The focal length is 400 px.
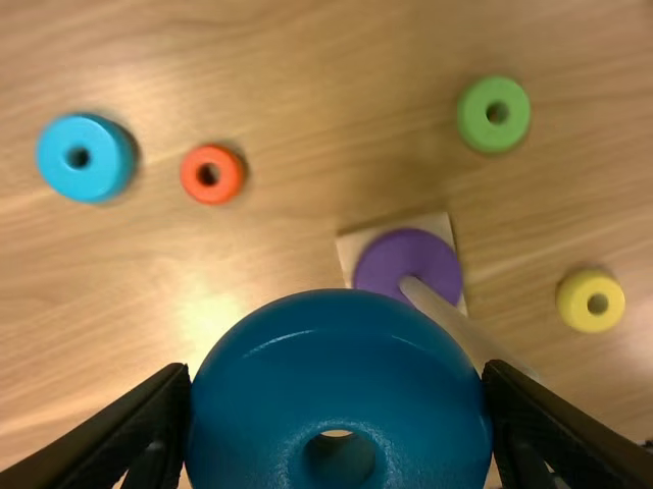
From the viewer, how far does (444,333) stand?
8.4 centimetres

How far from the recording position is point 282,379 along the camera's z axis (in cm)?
7.4

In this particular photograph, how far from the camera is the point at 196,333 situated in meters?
0.311

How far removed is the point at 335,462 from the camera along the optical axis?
86 mm

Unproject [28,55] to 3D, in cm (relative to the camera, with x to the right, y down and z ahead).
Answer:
(-21.4, -13.3, 28.0)

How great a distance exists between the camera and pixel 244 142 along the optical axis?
294 mm

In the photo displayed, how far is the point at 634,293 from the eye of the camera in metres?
0.324

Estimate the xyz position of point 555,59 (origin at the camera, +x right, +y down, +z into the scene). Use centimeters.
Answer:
(17.0, -13.8, 29.7)

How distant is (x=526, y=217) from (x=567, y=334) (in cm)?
10.5

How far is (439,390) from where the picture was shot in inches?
2.91

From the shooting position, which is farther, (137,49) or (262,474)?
(137,49)

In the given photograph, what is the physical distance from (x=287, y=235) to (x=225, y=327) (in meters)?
0.087

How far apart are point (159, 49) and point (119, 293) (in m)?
0.184

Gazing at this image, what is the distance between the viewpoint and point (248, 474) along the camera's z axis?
0.251 ft

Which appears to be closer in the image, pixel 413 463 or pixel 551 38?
pixel 413 463

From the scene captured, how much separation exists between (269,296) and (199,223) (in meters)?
0.077

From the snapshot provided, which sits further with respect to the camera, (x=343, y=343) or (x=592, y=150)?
(x=592, y=150)

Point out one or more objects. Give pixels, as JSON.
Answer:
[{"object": "dark blue ring", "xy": [337, 378]}]
